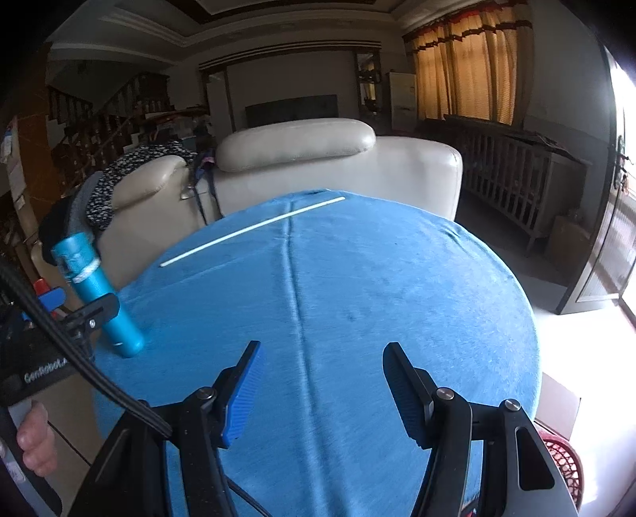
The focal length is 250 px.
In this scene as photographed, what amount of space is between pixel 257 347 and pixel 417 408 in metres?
0.077

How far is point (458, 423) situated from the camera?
0.059 meters

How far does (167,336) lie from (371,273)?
0.394 m

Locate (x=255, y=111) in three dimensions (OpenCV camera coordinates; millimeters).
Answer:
(-1148, -2950, 3435)

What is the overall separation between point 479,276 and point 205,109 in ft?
14.979

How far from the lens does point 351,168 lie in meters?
0.733

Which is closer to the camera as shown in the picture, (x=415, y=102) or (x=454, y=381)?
(x=454, y=381)

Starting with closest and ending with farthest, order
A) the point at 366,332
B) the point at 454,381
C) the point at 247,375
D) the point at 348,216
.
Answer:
the point at 247,375 → the point at 454,381 → the point at 366,332 → the point at 348,216

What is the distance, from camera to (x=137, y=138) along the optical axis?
218.6 cm

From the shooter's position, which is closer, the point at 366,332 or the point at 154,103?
the point at 366,332

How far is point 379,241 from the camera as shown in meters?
0.538

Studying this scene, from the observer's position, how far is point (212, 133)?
134.21 inches

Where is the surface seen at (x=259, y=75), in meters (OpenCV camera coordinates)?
(-1.073, -3.559, 3.054)

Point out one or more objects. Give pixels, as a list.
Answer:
- red basket (561, 461)

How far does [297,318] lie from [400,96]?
450.8 centimetres

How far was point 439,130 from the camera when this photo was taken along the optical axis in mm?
2600

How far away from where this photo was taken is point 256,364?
0.105m

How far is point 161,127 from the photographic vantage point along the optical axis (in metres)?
2.093
